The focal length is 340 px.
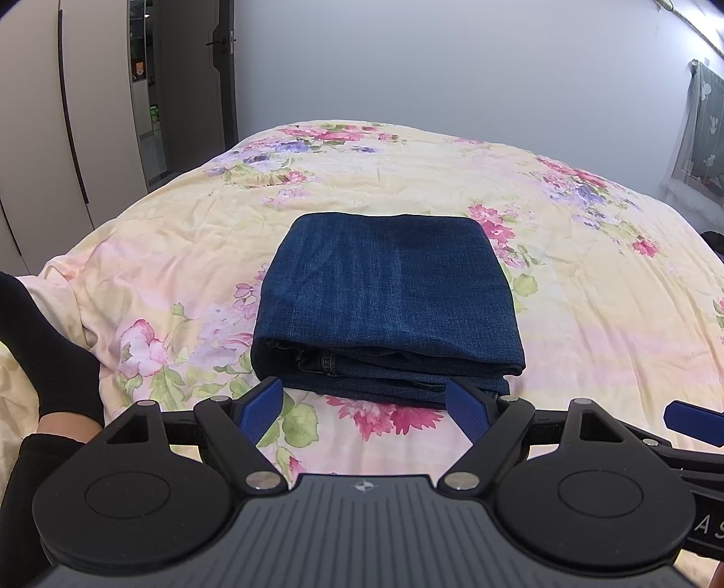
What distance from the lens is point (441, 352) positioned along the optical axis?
26.0cm

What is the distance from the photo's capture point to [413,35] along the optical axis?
155.3 cm

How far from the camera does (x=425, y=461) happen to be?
0.238 meters

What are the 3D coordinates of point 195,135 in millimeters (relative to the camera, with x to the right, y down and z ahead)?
(-1322, -1312, 2177)

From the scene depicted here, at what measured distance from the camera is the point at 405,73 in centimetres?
172.0

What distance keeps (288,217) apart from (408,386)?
381 millimetres

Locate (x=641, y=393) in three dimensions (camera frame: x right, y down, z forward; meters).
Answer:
(0.341, 0.112, 0.300)

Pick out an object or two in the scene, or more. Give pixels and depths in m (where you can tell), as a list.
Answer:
- bedspread (588, 290): 0.458 m
- pants (389, 299): 0.297 m
- black sock (41, 344)

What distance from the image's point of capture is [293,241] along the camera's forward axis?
343 millimetres

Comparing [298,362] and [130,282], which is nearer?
[298,362]

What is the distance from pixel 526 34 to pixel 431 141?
1406 mm

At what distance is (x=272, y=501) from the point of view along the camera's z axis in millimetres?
54

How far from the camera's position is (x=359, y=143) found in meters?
0.912

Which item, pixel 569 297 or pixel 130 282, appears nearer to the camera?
pixel 130 282

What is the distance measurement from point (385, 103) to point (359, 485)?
222.5cm

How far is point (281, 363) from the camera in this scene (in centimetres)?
27.4

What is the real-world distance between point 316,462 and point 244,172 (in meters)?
0.644

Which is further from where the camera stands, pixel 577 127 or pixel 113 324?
pixel 577 127
